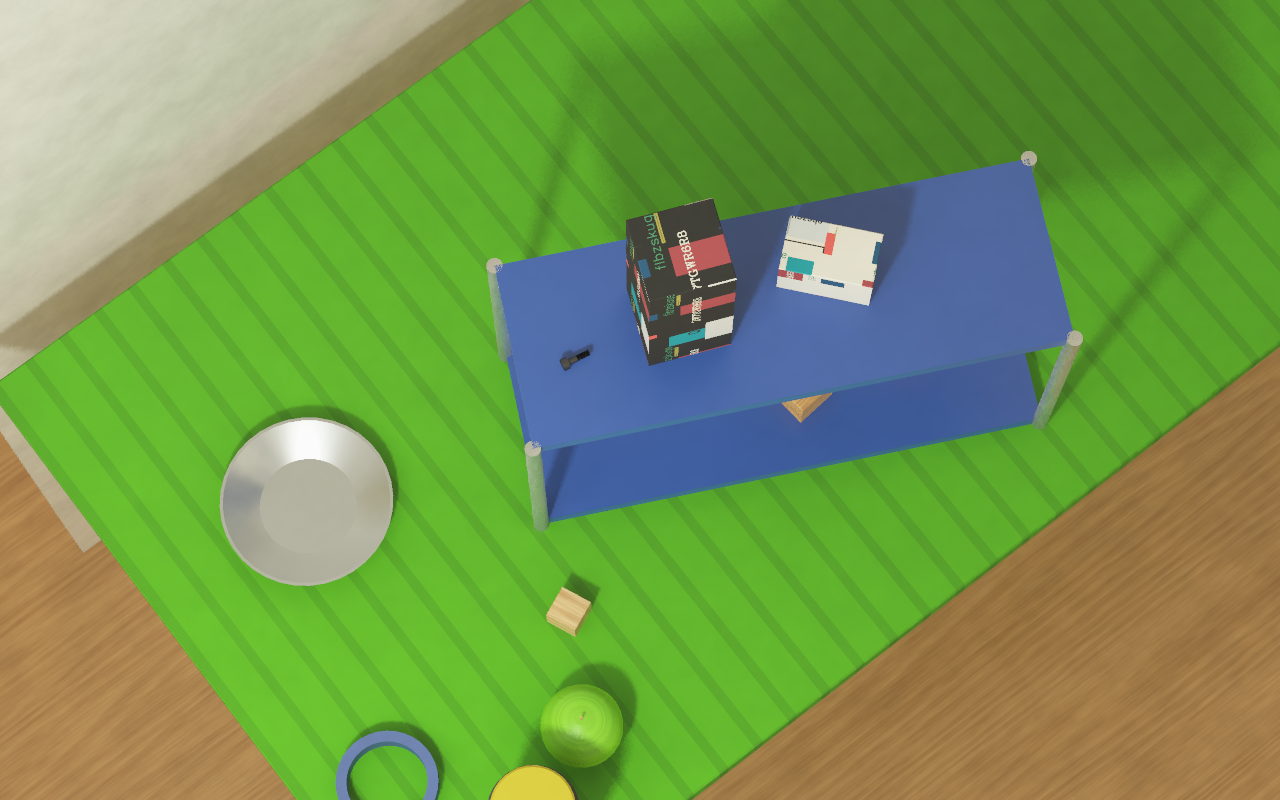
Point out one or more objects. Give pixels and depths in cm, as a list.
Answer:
- plate (306, 501): 335.2 cm
- box (680, 281): 291.2 cm

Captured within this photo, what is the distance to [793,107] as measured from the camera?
136.40 inches

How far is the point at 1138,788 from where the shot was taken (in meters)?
4.23

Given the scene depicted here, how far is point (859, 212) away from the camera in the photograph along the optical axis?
313.4 centimetres

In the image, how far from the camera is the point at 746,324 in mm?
3105

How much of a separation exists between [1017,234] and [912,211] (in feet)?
0.32

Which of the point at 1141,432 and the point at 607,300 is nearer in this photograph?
the point at 607,300

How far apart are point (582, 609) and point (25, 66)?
736 mm

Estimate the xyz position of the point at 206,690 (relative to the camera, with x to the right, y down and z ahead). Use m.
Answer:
(-0.530, 0.355, 4.258)

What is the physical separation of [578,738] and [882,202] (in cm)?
57.0

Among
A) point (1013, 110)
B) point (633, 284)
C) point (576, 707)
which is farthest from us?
point (1013, 110)

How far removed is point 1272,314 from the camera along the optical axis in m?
3.41

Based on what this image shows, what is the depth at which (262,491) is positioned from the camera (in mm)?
3355

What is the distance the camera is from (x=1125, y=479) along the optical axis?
4.33 meters

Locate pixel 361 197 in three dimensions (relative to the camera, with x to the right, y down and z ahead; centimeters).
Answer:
(-27.5, -20.0, 343.9)

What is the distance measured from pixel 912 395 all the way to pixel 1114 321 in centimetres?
21.6

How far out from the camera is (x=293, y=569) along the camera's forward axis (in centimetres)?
332.4

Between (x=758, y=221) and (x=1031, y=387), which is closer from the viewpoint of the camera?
(x=758, y=221)
